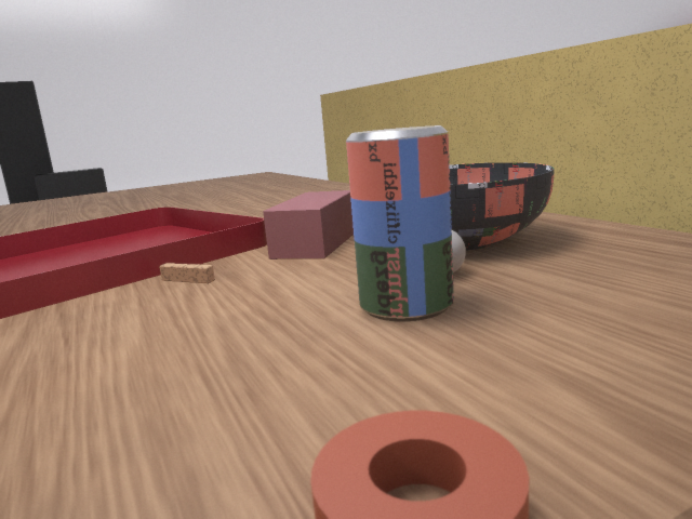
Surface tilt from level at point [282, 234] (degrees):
90
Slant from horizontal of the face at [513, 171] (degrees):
87
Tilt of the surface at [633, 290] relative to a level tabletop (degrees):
0
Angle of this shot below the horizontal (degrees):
15
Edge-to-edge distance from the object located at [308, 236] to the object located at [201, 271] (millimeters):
74
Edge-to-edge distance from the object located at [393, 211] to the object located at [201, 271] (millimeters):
159
